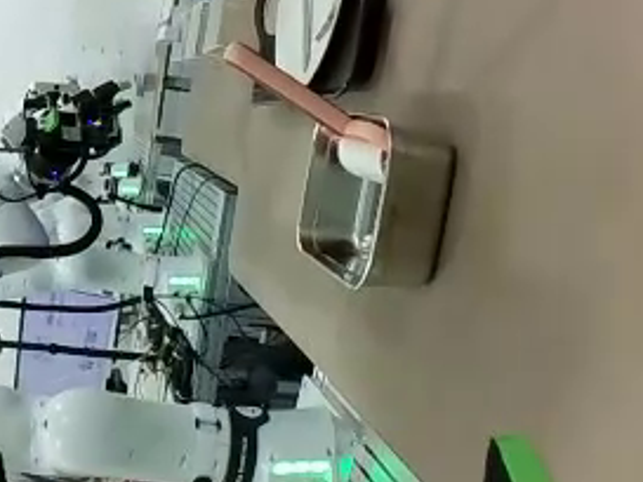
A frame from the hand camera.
Looking at this photo, is the spot at (509, 363) farther from the camera than the spot at (151, 283)? Write 1 for yes and 0 for no.
Answer:
0
what depth is the spot at (199, 41) at
Reply in plain English.
Answer:
Approximately 260 cm.
How far back from the lens is the spot at (199, 17)? Reply in plain English.
Answer:
Its depth is about 268 cm.
